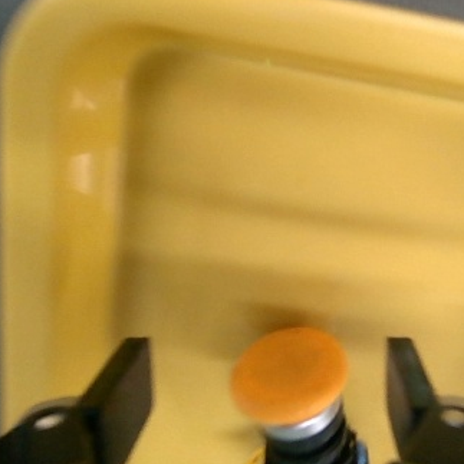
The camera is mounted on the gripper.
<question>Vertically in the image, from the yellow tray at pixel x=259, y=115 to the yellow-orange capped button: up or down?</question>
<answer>down</answer>
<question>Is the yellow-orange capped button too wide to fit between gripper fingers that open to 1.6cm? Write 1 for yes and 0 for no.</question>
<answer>1</answer>
